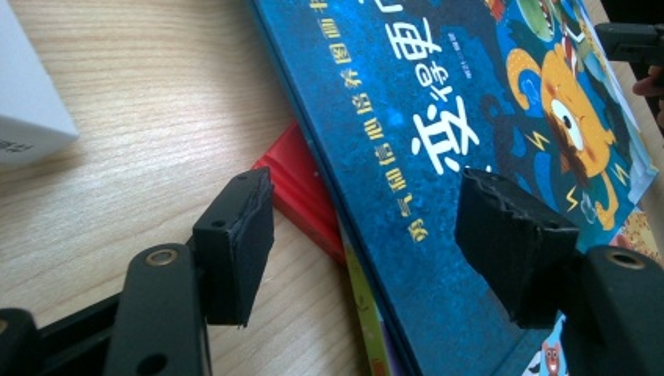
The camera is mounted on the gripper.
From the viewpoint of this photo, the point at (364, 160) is 10 cm away.
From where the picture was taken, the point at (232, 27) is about 13 cm away.
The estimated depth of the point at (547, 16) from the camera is 23 cm.
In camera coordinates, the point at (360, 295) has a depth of 11 cm.
